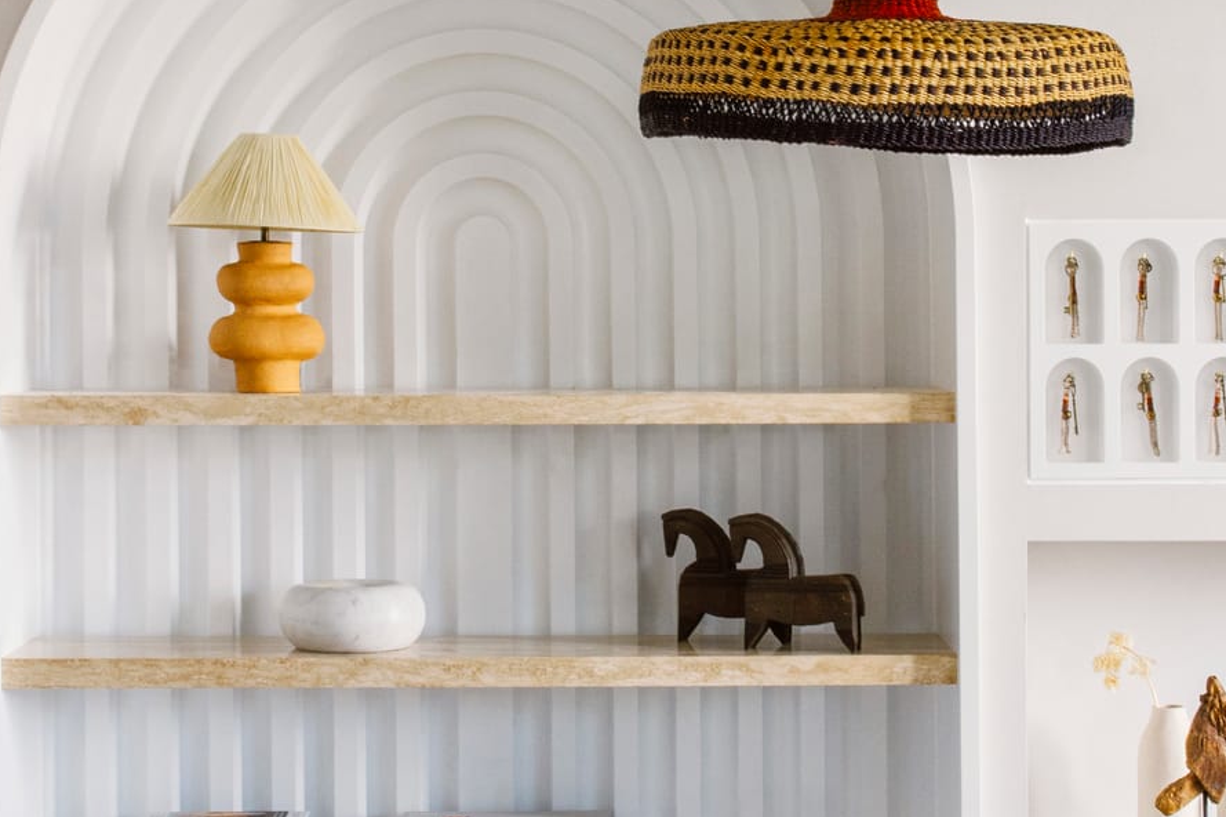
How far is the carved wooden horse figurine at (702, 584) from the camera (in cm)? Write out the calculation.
Opposite edges: (669, 508), (689, 642)
Actual span ≈ 21.5 cm
Span in pixels = √((689 - 669)² + (642 - 508)²) = 135 px
Focal length ≈ 2950 px
Depth = focal length · actual span / span in pixels = 2950 · 21.5 / 135 = 469.8 cm
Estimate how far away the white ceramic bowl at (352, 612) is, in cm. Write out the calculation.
Opposite edges: (278, 619), (426, 613)
Actual span ≈ 22.8 cm
Span in pixels = √((426 - 278)² + (619 - 613)²) = 148 px
Depth = focal length · actual span / span in pixels = 2950 · 22.8 / 148 = 454.5 cm
